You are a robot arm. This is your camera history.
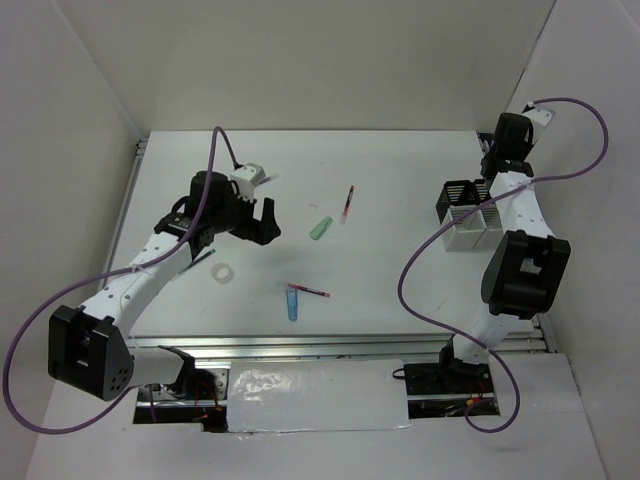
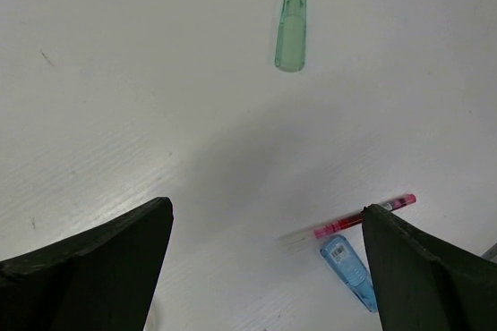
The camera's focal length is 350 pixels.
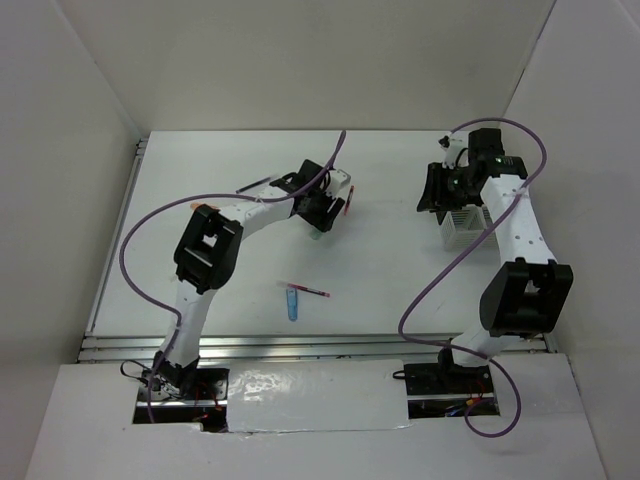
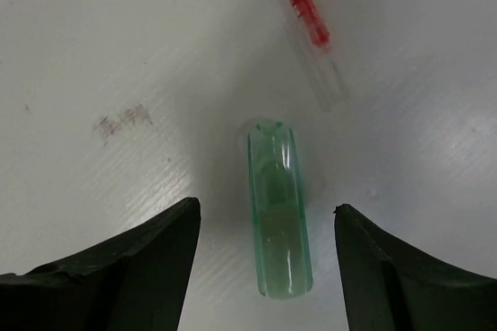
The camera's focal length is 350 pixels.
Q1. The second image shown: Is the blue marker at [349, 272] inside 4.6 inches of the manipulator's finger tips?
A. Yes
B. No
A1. B

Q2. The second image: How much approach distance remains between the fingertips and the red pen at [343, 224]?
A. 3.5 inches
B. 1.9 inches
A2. A

